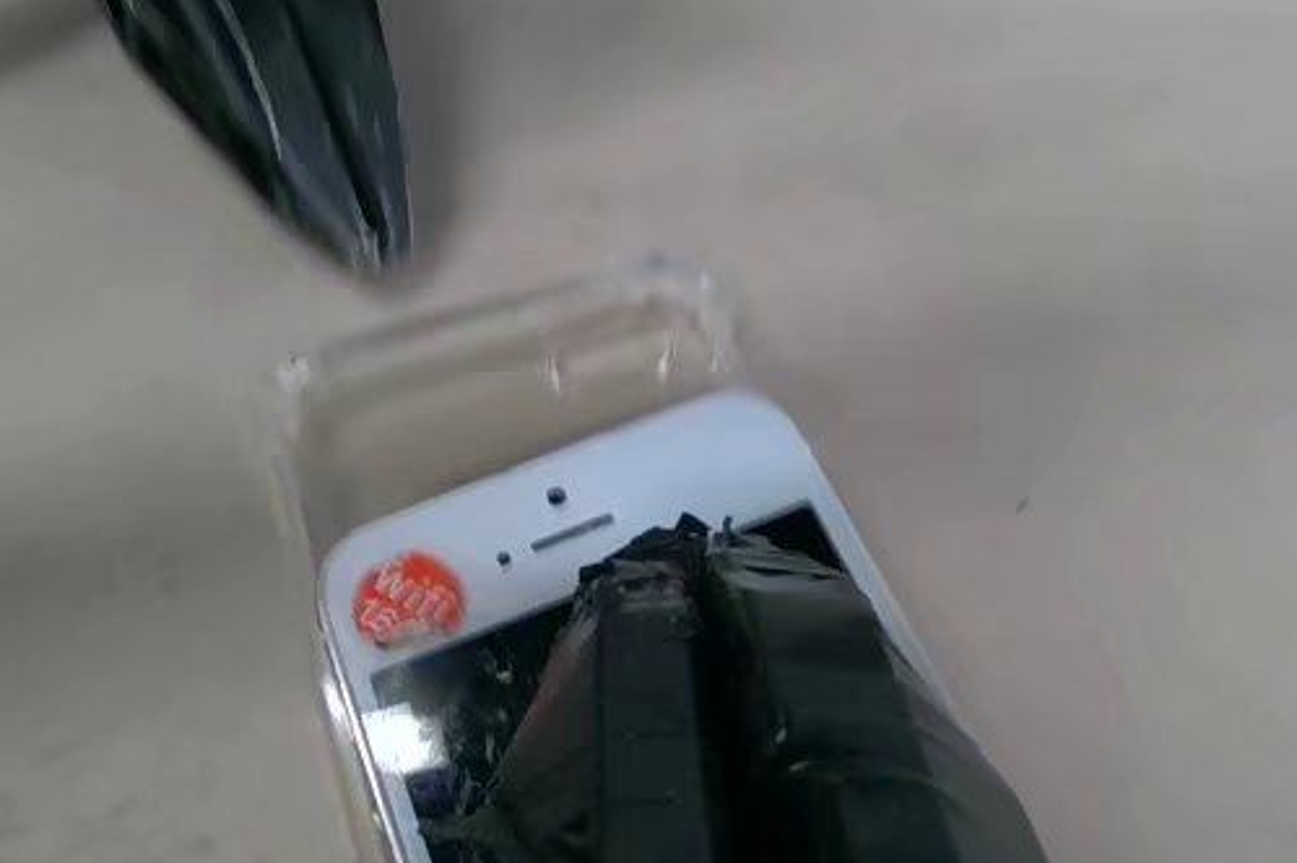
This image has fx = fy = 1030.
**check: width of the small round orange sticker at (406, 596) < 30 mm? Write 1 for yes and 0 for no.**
1

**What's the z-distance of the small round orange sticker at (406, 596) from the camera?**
114 mm

